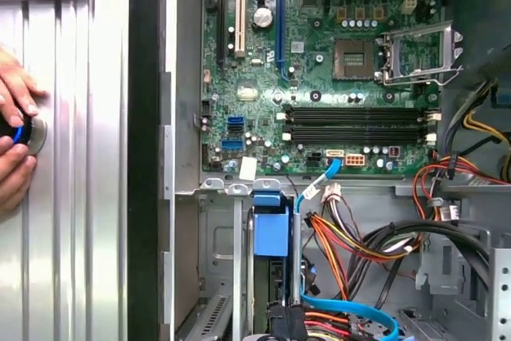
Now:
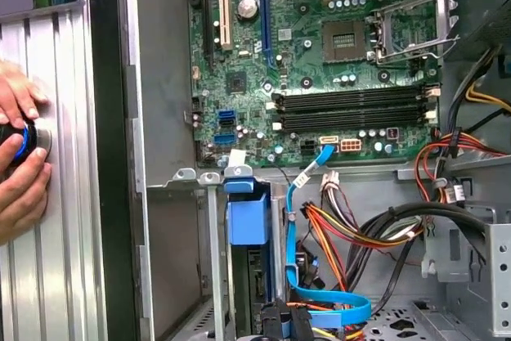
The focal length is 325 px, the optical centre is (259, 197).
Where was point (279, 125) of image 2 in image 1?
[288, 136]
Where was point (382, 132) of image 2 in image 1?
[384, 150]
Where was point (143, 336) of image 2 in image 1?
[162, 338]
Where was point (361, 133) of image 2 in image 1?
[366, 149]
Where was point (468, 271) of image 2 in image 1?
[456, 285]
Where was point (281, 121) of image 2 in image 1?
[290, 132]
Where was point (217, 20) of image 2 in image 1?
[232, 27]
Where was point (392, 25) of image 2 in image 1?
[400, 49]
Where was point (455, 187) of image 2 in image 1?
[451, 207]
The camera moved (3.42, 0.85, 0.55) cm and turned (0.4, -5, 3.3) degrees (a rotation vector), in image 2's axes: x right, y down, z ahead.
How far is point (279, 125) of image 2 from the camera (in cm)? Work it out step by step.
In image 1: (288, 136)
Lens distortion: small
Corrected for the turn = (288, 136) rotated by (-0.4, 5, -3.3) degrees = (313, 135)
Disparity in x = 313 - 279 = 34 px
Pixels from centre = 313 - 259 = 54 px
Depth = (focal length * move right - pixels from centre * move ahead) / disparity = (325 * 3.42 - 54 * 0.55) / 34 = (1111.5 - 29.7) / 34 = 1081.8 / 34 = 31.8 cm
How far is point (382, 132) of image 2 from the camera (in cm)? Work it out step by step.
In image 1: (384, 150)
Lens distortion: small
Corrected for the turn = (384, 150) rotated by (-0.4, 5, -3.3) degrees = (415, 142)
Disparity in x = 415 - 382 = 33 px
Pixels from centre = 415 - 259 = 156 px
Depth = (focal length * move right - pixels from centre * move ahead) / disparity = (325 * 3.42 - 156 * 0.55) / 33 = (1111.5 - 85.8) / 33 = 1025.7 / 33 = 31.1 cm
